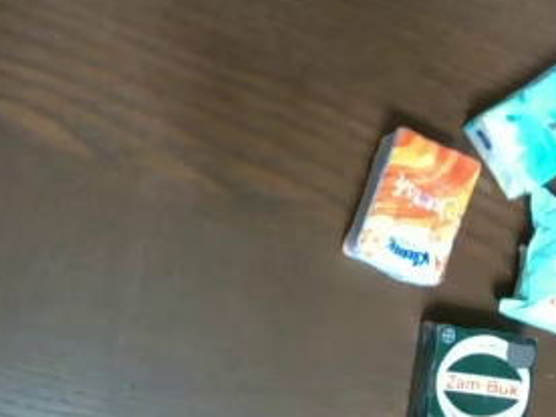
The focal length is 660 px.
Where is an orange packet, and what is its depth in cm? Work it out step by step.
Position in the image: (422, 180)
Edge pixels: (388, 273), (437, 143)
Apparent span = √((437 - 388)² + (273 - 143)²) = 139 px
Real span ≈ 7.5 cm
Depth = focal length · real span / apparent span = 660 · 7.5 / 139 = 35.6 cm
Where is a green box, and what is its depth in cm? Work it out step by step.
Position in the image: (476, 361)
Edge pixels: (413, 377), (529, 393)
Apparent span = √((529 - 413)² + (393 - 377)²) = 117 px
Real span ≈ 6.5 cm
Depth = focal length · real span / apparent span = 660 · 6.5 / 117 = 36.7 cm
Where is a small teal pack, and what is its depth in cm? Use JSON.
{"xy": [538, 133], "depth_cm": 36.7}
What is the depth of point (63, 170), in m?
0.338
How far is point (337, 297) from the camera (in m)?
0.369
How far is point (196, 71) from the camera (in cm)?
35.5
